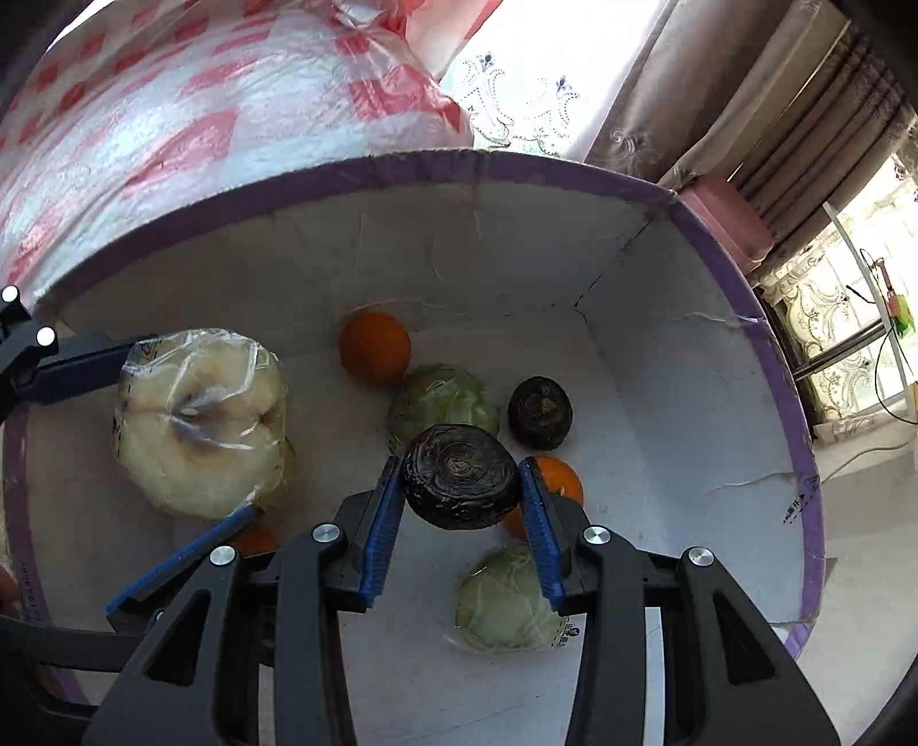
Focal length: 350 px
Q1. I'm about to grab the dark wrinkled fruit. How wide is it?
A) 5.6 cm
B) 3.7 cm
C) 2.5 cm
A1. B) 3.7 cm

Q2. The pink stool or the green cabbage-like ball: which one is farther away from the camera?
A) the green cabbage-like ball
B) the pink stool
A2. B) the pink stool

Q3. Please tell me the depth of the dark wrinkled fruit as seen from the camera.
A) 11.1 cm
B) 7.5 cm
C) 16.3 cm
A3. A) 11.1 cm

